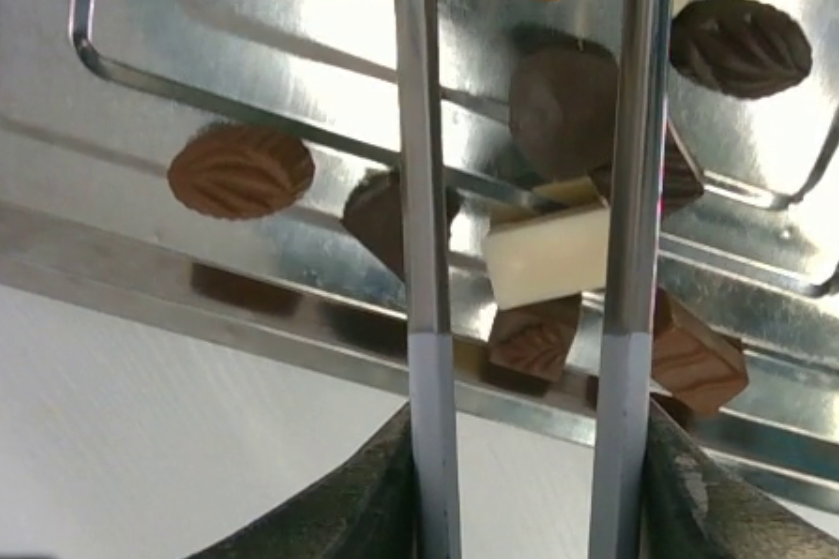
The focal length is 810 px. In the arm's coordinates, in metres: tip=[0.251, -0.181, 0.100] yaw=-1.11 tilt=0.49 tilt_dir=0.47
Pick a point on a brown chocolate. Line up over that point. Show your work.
Brown chocolate: at (532, 331)
Going straight down, the gripper lands at: (534, 272)
Gap right in the picture ≈ -0.001 m
Gap up in the picture ≈ -0.018 m
Picture right, in the arm's axes = (cos(yaw), sin(yaw)) = (cos(-1.11), sin(-1.11)) = (0.445, -0.896)
Picture up, in the arm's axes = (-sin(yaw), cos(yaw)) = (0.896, 0.445)
Move = gap right · picture right + gap up · picture up = -0.001 · (0.445, -0.896) + (-0.018) · (0.896, 0.445) = (-0.017, -0.007) m
New position = tip + move = (0.251, -0.181) + (-0.017, -0.007) = (0.234, -0.188) m
Length of the move = √((-0.017)² + (-0.007)²) = 0.018 m
Lined up to begin with (within 0.02 m)? 0.018 < 0.02, so yes
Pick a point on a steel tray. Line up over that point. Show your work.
Steel tray: at (45, 6)
Going straight down, the gripper lands at: (534, 272)
Gap right in the picture ≈ -0.123 m
Gap up in the picture ≈ 0.067 m
Picture right, in the arm's axes = (cos(yaw), sin(yaw)) = (cos(-1.11), sin(-1.11)) = (0.445, -0.896)
Picture up, in the arm's axes = (-sin(yaw), cos(yaw)) = (0.896, 0.445)
Move = gap right · picture right + gap up · picture up = -0.123 · (0.445, -0.896) + 0.067 · (0.896, 0.445) = (0.005, 0.140) m
New position = tip + move = (0.251, -0.181) + (0.005, 0.140) = (0.256, -0.041) m
Length of the move = √(0.005² + 0.140²) = 0.140 m
Lined up to begin with (within 0.02 m)? 0.140 ≥ 0.02, so no
